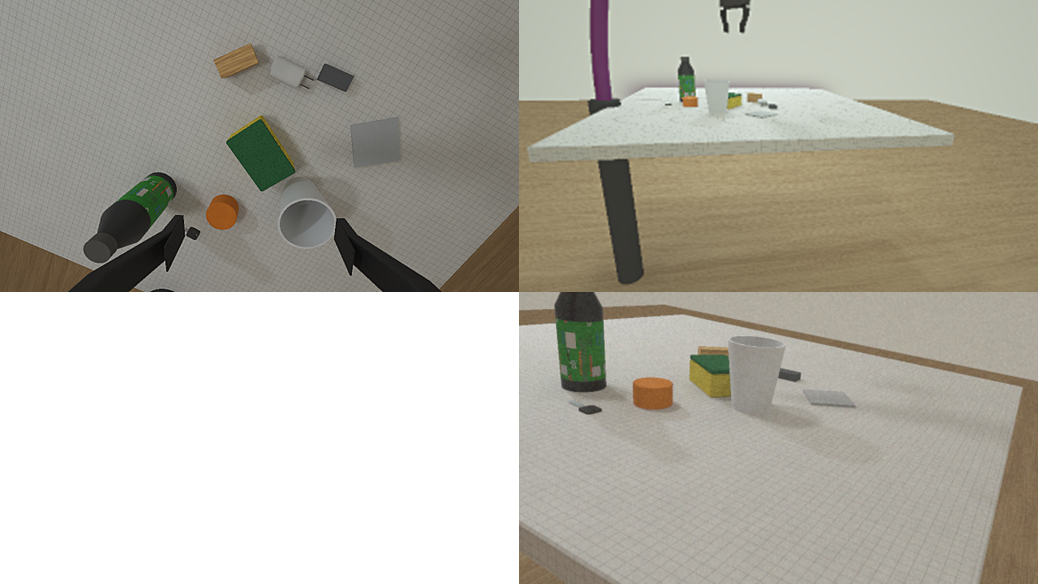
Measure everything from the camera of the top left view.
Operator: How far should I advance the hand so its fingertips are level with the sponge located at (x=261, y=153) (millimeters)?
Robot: 193 millimeters.
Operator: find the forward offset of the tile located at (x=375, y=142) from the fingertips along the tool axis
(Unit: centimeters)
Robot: 22.2 centimeters along the approach axis.
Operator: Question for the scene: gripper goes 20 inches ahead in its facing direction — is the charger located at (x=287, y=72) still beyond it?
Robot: no
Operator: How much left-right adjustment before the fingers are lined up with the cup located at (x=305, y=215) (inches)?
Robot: 2.7 inches right, roughly.
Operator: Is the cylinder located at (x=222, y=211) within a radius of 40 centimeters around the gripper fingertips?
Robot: yes
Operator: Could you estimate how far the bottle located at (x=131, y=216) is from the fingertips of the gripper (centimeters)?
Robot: Distance is 21.5 centimeters.
